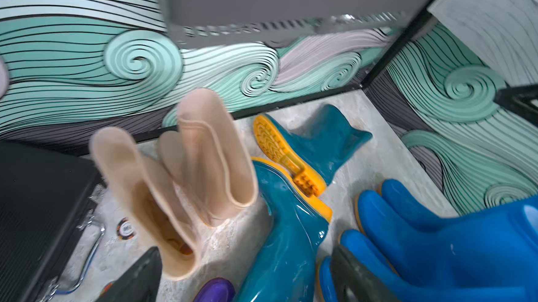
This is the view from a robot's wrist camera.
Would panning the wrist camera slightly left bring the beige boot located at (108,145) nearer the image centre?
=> yes
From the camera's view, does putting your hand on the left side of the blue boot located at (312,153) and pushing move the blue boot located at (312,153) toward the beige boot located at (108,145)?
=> no
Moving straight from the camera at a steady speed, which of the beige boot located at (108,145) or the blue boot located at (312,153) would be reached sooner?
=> the beige boot
